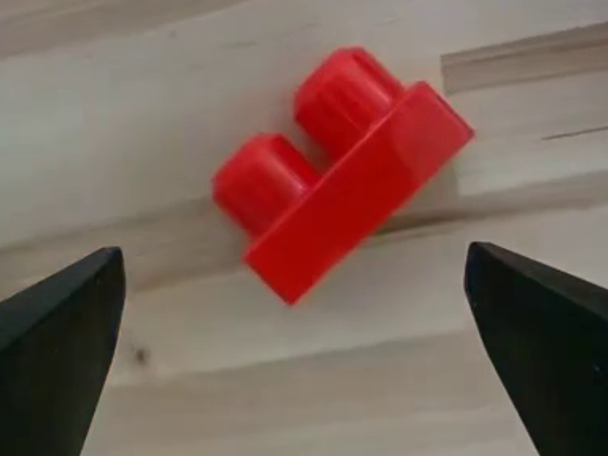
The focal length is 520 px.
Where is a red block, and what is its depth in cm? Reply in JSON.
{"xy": [385, 127], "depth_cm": 12.5}
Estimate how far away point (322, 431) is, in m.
0.180
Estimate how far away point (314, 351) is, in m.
0.174
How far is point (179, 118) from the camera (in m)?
0.159
